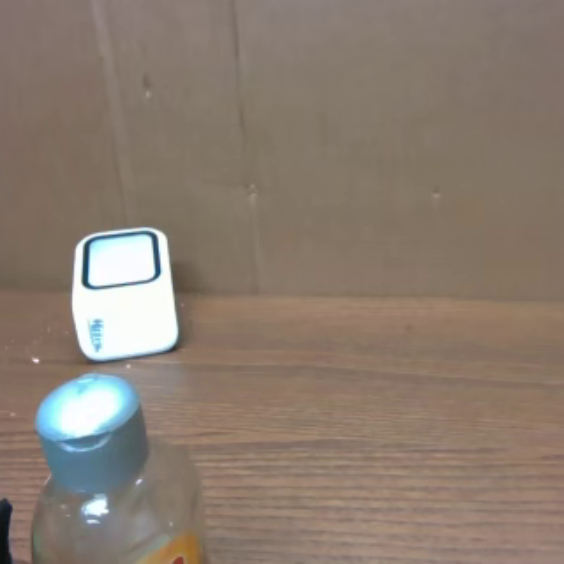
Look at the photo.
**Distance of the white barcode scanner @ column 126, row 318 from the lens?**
511 mm

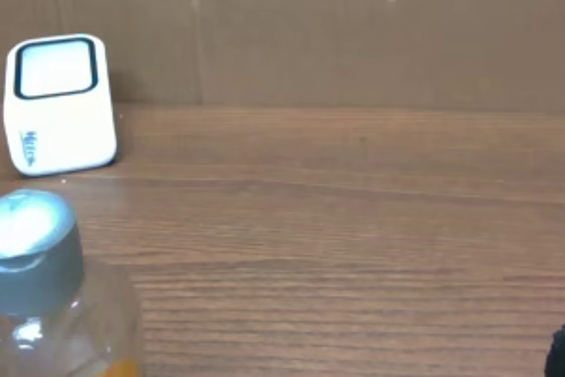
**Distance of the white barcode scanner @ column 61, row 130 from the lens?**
511 mm

